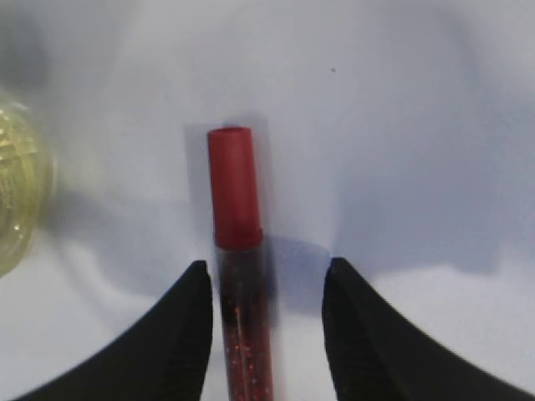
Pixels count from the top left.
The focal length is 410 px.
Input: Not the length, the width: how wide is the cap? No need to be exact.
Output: 12 millimetres
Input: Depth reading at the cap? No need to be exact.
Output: 110 millimetres
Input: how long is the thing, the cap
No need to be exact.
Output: 33 millimetres
